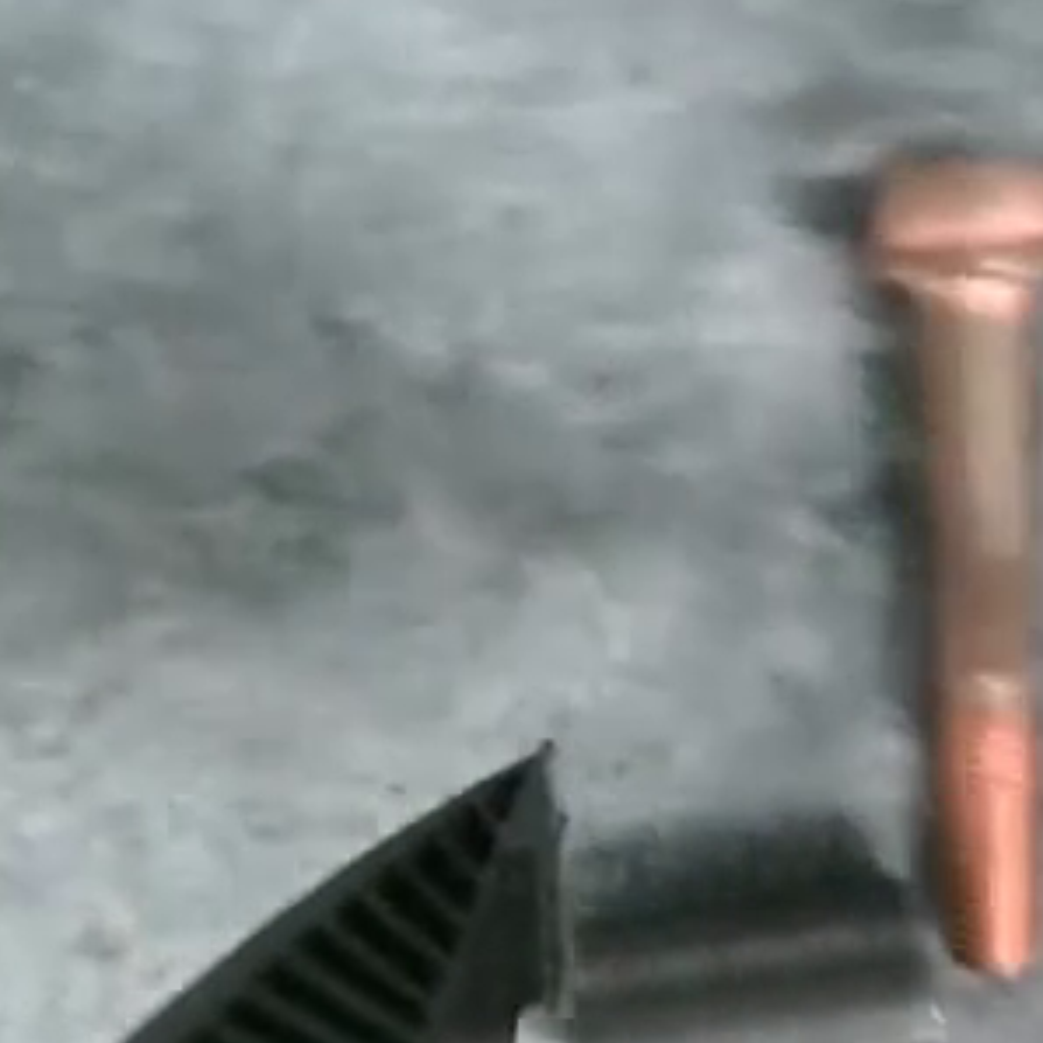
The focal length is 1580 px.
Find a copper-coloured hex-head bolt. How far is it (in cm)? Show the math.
Pixel: (967, 236)
Endpoints: (973, 162), (973, 967)
Span in the image = 967 - 162 = 805 px
Real span ~ 7.5 cm
Depth = focal length * real span / span in the image = 1580 * 7.5 / 805 = 14.7 cm
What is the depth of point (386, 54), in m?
0.14
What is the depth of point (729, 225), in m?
0.14
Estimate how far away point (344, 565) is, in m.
0.15
